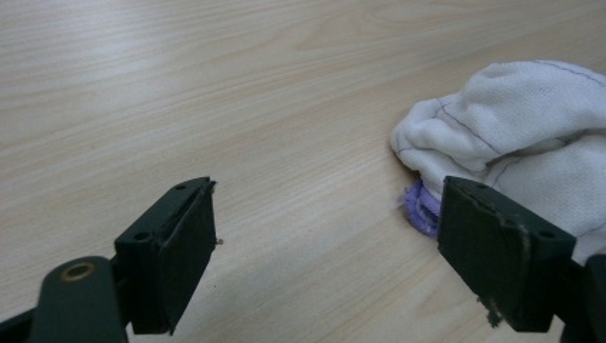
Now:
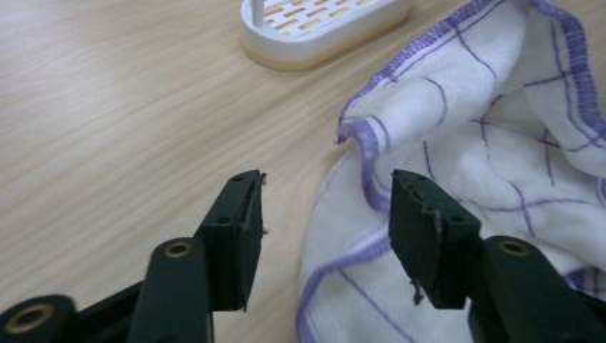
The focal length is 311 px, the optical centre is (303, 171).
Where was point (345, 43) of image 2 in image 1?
out of view
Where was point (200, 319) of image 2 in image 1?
on the gripper
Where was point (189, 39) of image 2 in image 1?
out of view
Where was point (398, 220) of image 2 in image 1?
on the gripper
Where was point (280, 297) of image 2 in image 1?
[303, 64]
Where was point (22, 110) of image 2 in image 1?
out of view
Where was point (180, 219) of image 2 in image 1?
[244, 17]
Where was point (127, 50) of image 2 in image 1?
out of view
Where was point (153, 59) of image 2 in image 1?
out of view
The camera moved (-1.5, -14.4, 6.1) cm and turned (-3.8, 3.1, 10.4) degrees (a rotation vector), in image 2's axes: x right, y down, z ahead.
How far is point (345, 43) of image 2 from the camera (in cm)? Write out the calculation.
In image 1: out of view, so can't triangulate
Depth by eye ≈ 23.7 cm
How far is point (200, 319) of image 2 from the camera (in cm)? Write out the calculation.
In image 1: it moves with the camera, so can't triangulate
Depth by eye ≈ 5.0 cm
